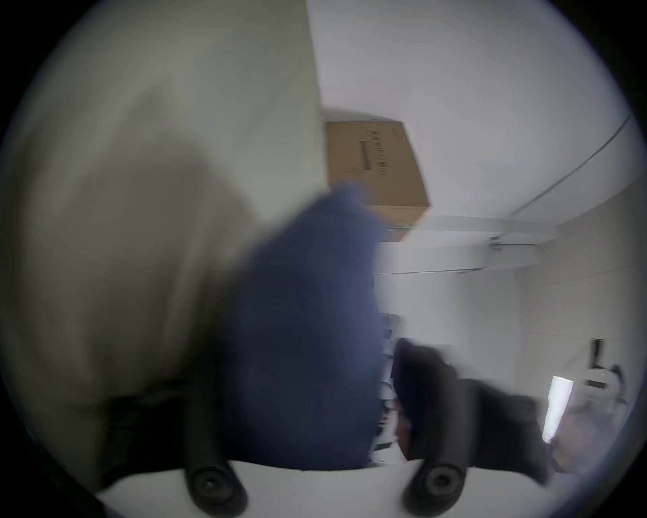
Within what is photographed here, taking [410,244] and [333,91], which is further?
[410,244]

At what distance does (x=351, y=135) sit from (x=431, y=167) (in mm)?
844

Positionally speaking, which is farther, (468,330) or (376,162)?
(468,330)

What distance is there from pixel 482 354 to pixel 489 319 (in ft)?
2.086

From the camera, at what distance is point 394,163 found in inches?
33.92

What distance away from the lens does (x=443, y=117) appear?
0.807 m

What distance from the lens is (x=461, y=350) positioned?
2.425 metres

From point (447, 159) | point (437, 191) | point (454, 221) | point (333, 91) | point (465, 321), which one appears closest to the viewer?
point (333, 91)

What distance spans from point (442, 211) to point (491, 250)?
180.1 centimetres

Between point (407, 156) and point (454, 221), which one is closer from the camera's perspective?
point (407, 156)

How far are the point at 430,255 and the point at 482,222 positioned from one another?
1.010m

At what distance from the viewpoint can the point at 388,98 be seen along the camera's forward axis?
765 mm

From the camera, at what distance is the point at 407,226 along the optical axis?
101.7cm

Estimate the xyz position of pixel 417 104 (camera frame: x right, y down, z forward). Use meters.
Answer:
(0.532, -0.882, 0.768)

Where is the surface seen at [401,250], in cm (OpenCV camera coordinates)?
(124.9, -14.8, 293.6)

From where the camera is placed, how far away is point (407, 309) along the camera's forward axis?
2.717 metres

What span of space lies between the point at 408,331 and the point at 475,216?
1960 millimetres

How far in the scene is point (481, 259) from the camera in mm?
2694

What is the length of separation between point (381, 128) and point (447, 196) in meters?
1.247

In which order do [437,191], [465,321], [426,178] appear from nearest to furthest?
1. [426,178]
2. [437,191]
3. [465,321]

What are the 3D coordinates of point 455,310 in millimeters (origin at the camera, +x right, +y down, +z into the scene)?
(2147, 827, 2596)

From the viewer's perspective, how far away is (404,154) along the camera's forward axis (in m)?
0.872

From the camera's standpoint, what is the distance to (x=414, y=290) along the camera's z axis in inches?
108.93
